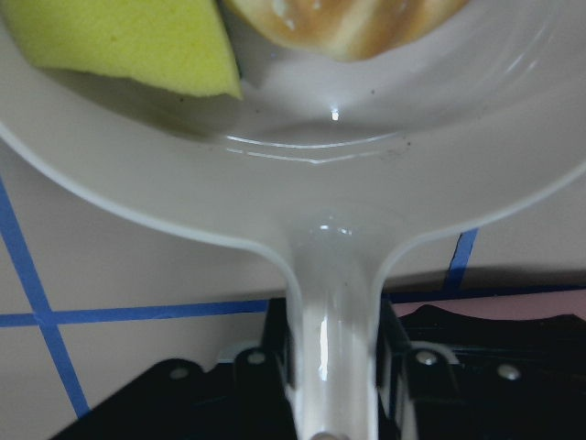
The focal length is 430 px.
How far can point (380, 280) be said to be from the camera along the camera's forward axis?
0.14 meters

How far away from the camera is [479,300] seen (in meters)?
0.27

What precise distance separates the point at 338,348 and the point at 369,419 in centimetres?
2.8

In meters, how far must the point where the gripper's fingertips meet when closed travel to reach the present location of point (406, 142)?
0.08

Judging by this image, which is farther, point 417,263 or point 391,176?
point 417,263

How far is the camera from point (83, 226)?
21.0cm

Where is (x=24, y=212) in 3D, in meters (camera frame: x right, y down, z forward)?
(-0.131, -0.003, 0.202)

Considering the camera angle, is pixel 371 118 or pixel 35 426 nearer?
pixel 371 118

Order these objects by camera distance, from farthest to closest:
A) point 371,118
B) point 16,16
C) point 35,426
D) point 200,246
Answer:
point 35,426 → point 200,246 → point 371,118 → point 16,16

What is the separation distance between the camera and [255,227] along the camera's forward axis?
0.495 ft

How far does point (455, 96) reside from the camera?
0.604 feet

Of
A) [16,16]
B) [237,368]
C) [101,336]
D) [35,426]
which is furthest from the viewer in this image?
[35,426]

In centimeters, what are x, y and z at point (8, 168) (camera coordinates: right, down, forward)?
(-13.0, -2.2, 19.0)

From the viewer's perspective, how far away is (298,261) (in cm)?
14.6

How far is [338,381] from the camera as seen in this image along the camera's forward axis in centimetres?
14.5

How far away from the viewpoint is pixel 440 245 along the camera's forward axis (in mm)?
247

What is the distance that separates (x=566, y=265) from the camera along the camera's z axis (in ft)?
0.88

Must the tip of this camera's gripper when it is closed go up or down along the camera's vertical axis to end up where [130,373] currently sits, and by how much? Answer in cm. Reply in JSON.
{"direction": "down", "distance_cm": 5.9}

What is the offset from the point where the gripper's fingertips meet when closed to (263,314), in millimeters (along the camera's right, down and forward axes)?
(-34, 19, 98)

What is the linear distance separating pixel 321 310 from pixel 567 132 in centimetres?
10.5

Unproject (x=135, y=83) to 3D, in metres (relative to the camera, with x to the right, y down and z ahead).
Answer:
(-0.066, -0.053, 0.169)

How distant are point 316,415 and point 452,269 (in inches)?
5.73

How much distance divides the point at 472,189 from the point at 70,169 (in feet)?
0.44

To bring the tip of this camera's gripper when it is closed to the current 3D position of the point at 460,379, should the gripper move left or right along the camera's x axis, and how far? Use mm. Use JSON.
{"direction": "right", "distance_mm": 26}

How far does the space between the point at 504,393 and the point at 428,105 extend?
0.12 meters

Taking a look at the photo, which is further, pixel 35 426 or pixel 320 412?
pixel 35 426

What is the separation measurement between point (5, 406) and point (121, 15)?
264 mm
